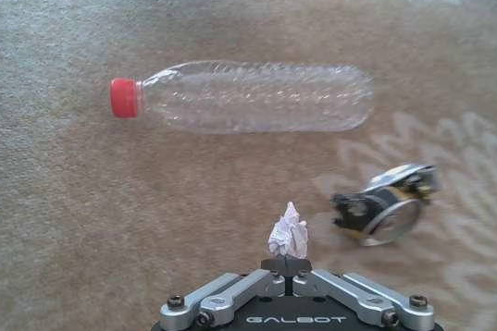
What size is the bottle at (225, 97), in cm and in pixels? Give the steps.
Physical span ≈ 22.4 cm
Endpoints: (111, 97), (369, 97)
Span in the image = 369 − 111 = 258 px
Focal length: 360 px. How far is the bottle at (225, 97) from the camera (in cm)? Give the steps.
Depth = focal length × physical span ÷ span in the image = 360 × 22.4 ÷ 258 = 31.3 cm
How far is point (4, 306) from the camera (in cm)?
21.4
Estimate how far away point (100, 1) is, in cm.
44.0
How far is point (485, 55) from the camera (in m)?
0.543
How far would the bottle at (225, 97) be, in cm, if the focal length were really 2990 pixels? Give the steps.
Depth = focal length × physical span ÷ span in the image = 2990 × 22.4 ÷ 258 = 259.6 cm
